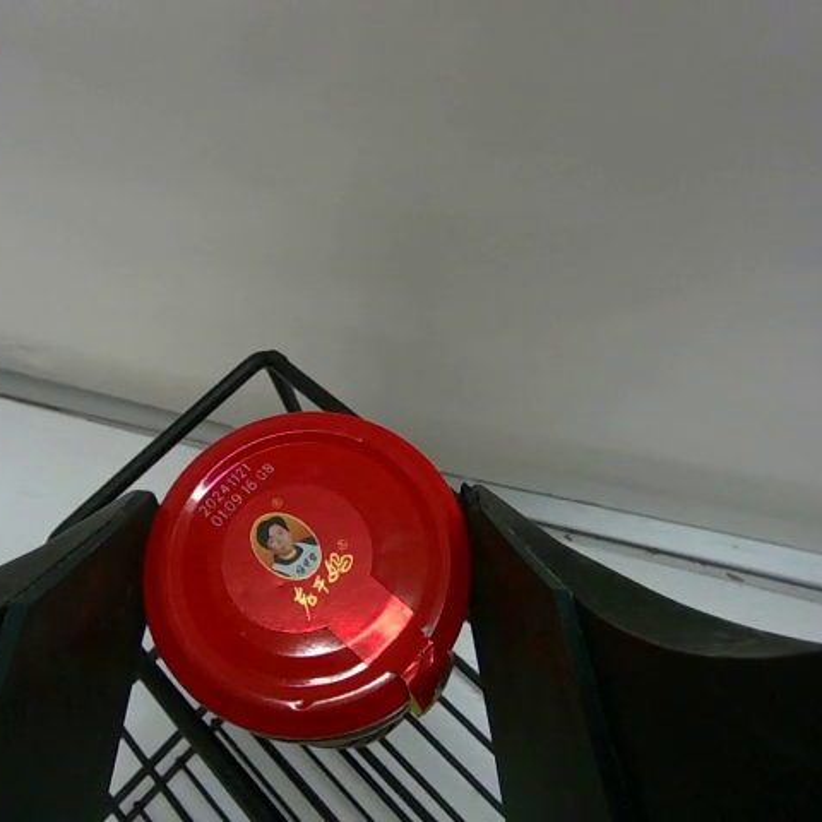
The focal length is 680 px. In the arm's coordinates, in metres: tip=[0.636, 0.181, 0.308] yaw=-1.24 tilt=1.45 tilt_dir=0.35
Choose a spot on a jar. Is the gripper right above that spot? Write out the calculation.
Jar: at (305, 574)
Going straight down, the gripper lands at: (310, 503)
Gap right in the picture ≈ 0.001 m
Gap up in the picture ≈ -0.021 m
Picture right, in the arm's axes = (cos(yaw), sin(yaw)) = (cos(-1.24), sin(-1.24)) = (0.325, -0.946)
Picture up, in the arm's axes = (-sin(yaw), cos(yaw)) = (0.946, 0.325)
Move = gap right × picture right + gap up × picture up = 0.001 × (0.325, -0.946) + (-0.021) × (0.946, 0.325) = (-0.020, -0.008) m
Target = tip + move = (0.636, 0.181) + (-0.020, -0.008) = (0.616, 0.173) m
Distance to move = √((-0.020)² + (-0.008)²) = 0.022 m
Lined up (within 0.02 m)? 0.022 ≥ 0.02, so no
